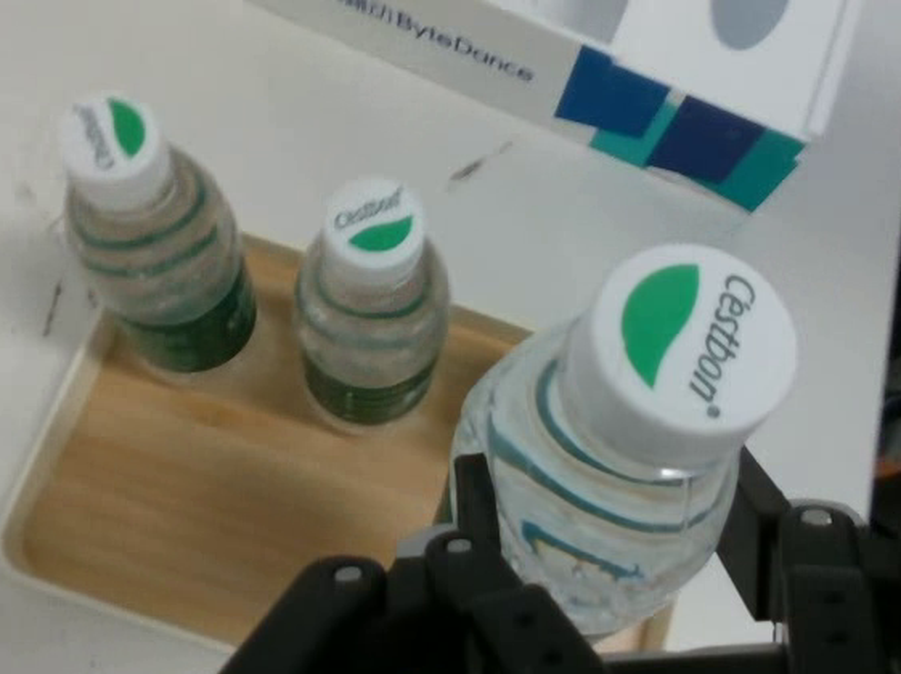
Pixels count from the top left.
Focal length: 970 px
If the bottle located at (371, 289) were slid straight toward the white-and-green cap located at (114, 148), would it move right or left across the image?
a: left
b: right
a
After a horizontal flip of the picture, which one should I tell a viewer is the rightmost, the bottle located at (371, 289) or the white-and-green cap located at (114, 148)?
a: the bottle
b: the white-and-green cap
b
